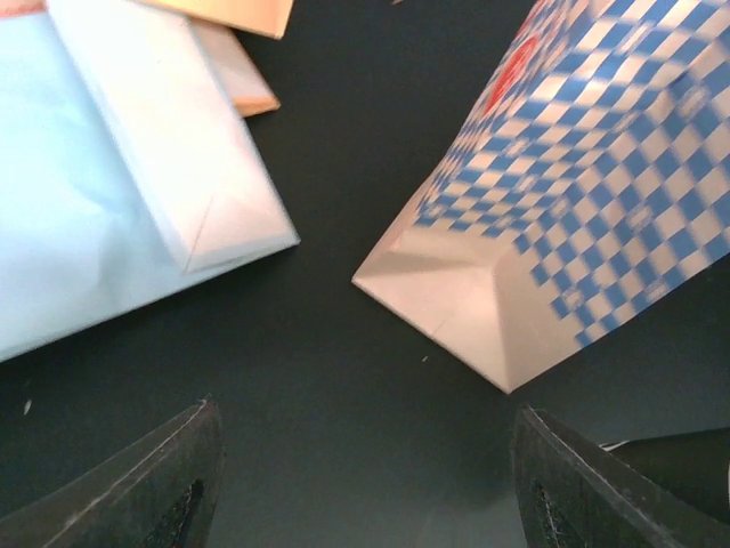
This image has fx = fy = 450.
The estimated depth of the spot at (649, 331) from the camera is 41.2 cm.
Looking at the spot at (184, 258) and the spot at (329, 317), the one further back is the spot at (329, 317).
The spot at (421, 301) has a depth from the camera of 33.9 cm.
The distance from the spot at (228, 96) to the spot at (649, 331) is 42.4 cm.
